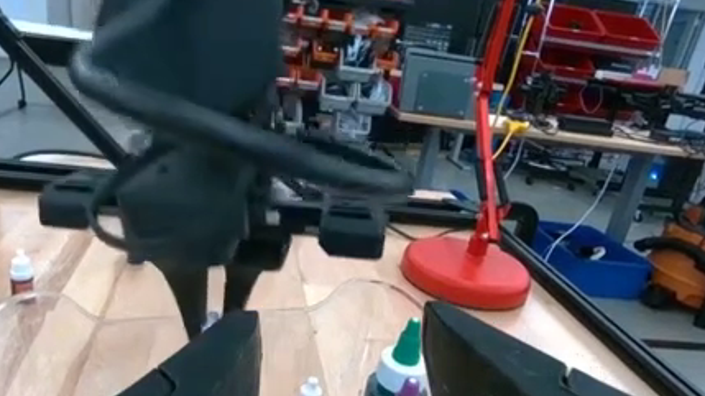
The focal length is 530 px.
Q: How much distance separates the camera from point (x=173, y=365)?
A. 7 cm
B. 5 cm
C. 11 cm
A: A. 7 cm
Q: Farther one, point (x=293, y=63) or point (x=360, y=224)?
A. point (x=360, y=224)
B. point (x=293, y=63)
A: B. point (x=293, y=63)
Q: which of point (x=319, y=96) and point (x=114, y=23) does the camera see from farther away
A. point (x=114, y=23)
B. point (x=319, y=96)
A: B. point (x=319, y=96)
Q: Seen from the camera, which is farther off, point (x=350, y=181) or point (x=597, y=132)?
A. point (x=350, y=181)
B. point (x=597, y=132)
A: B. point (x=597, y=132)
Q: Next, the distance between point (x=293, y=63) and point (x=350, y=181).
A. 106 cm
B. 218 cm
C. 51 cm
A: B. 218 cm
